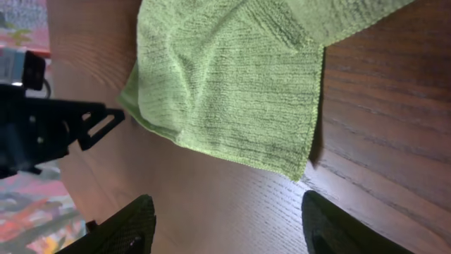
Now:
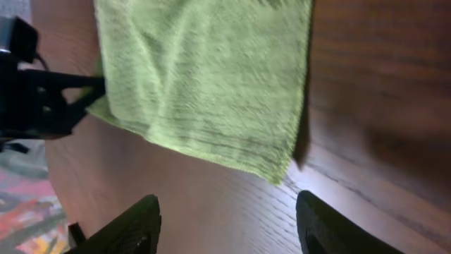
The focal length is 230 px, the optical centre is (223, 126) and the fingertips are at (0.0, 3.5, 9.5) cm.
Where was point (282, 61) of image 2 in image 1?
[301, 85]
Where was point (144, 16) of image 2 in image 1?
[182, 43]
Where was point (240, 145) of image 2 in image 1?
[265, 150]
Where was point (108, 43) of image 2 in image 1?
[145, 62]
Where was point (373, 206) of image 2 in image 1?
[371, 195]
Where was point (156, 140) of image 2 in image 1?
[187, 144]
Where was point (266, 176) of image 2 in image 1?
[288, 175]
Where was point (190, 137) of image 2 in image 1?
[220, 142]
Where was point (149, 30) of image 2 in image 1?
[185, 53]
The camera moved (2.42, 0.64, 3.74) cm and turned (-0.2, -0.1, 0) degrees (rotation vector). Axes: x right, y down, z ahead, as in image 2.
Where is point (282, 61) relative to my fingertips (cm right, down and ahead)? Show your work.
Same point in image 1: (301, 85)
Lens distortion: small
Corrected for the turn = (301, 85) rotated by (0.2, 0.1, 0) degrees = (301, 84)
Parallax in y = 84 - 61 = 23 px
Pixels from centre = 84 - 126 = -42 px
Depth = (focal length * move down - pixels from centre * move ahead) / parallax = (230 * 0.64 - (-42) * 3.74) / 23 = (147.2 - (-157.08)) / 23 = 304.28 / 23 = 13.2 cm
Right of the camera = (x - centre x) * depth / focal length = (282 - 223) * 13.2 / 230 = 3.4 cm
Down from the camera = (y - centre y) * depth / focal length = (61 - 126) * 13.2 / 230 = -3.7 cm
Offset = (right, down, depth) - fingertips = (3.4, -3.7, 13.2) - (0.0, 3.5, 9.5) = (3.4, -7.2, 3.7) cm
If I closed now, would that point be between the fingertips? no
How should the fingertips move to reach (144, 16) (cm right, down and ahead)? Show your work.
Same point in image 1: (182, 43)
Lens distortion: small
Corrected for the turn = (182, 43) rotated by (0.2, 0.1, 0) degrees = (182, 42)
Parallax in x = 182 - 144 = 38 px
Pixels from centre = 182 - 223 = -41 px
Depth = (focal length * move right - pixels from centre * move ahead) / parallax = (230 * 2.42 - (-41) * 3.74) / 38 = (556.6 - (-153.34)) / 38 = 709.94 / 38 = 18.7 cm
Right of the camera = (x - centre x) * depth / focal length = (144 - 223) * 18.7 / 230 = -6.4 cm
Down from the camera = (y - centre y) * depth / focal length = (16 - 126) * 18.7 / 230 = -8.9 cm
Offset = (right, down, depth) - fingertips = (-6.4, -8.9, 18.7) - (0.0, 3.5, 9.5) = (-6.4, -12.4, 9.2) cm
If I closed now, would that point be between the fingertips? no
